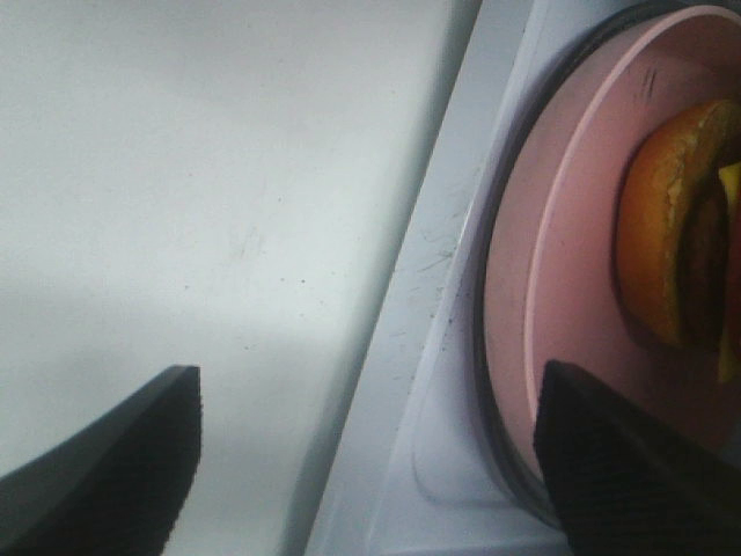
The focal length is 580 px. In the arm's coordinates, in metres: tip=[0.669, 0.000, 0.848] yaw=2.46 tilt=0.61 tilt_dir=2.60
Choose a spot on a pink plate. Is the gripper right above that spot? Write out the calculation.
Pink plate: pixel (580, 291)
Where the gripper would land: (199, 278)
Error right in the picture ≈ 0.137 m
Error up in the picture ≈ -0.015 m
Picture right, in the arm's axes = (cos(yaw), sin(yaw)) = (cos(2.46), sin(2.46)) = (-0.777, 0.630)
Picture up, in the arm's axes = (-sin(yaw), cos(yaw)) = (-0.630, -0.777)
Move = error right × picture right + error up × picture up = 0.137 × (-0.777, 0.630) + (-0.015) × (-0.630, -0.777) = (-0.097, 0.098) m
Goal = tip + move = (0.669, 0.000) + (-0.097, 0.098) = (0.572, 0.098) m
Length of the move = √((-0.097)² + 0.098²) = 0.138 m
Lined up (within 0.02 m)? 0.138 ≥ 0.02, so no
